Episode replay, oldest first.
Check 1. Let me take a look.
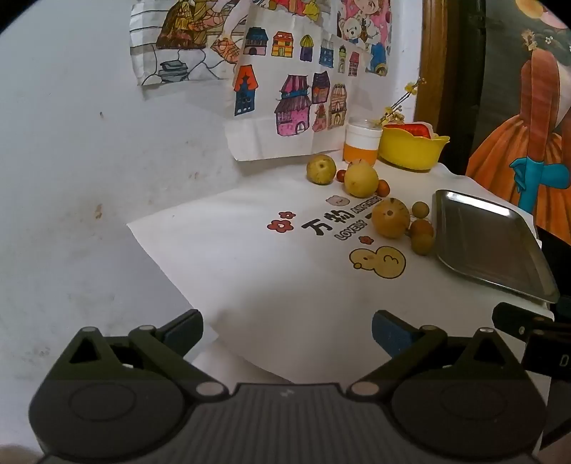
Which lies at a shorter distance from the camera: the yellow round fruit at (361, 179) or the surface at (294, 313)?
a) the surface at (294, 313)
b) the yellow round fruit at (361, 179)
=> a
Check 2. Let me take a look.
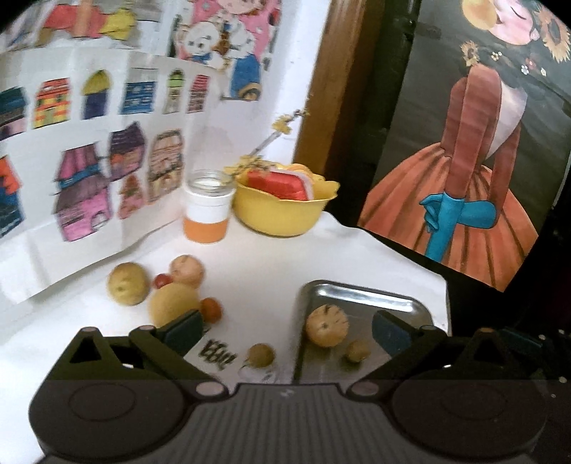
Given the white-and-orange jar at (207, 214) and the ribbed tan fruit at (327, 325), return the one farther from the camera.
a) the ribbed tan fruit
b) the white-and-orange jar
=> b
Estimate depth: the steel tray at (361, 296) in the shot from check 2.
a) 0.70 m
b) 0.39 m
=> b
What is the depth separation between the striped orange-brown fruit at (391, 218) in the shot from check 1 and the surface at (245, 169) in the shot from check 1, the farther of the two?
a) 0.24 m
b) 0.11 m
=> b
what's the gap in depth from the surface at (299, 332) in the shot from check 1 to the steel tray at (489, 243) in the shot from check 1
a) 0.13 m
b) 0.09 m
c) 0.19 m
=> a
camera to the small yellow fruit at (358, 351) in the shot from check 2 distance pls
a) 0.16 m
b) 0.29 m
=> b
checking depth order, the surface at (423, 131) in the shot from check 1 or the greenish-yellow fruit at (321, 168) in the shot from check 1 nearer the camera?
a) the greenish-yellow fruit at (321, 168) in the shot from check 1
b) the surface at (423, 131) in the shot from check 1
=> a
